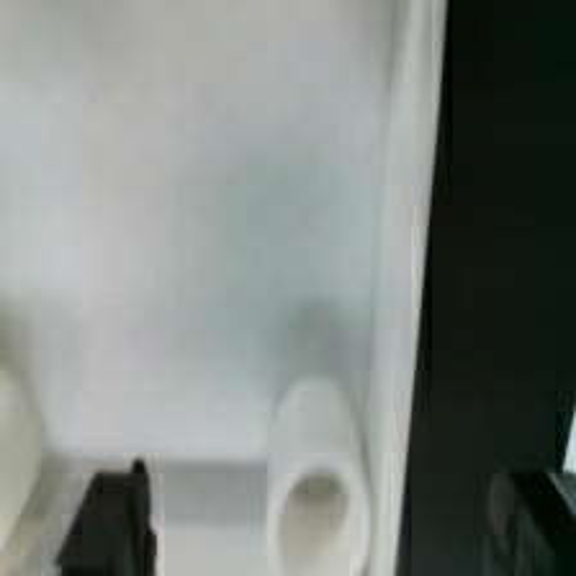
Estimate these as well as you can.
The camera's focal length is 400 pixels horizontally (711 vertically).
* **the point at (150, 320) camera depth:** 0.14 meters
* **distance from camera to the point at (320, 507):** 0.16 meters
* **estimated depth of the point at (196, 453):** 0.15 meters
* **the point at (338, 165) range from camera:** 0.13 meters
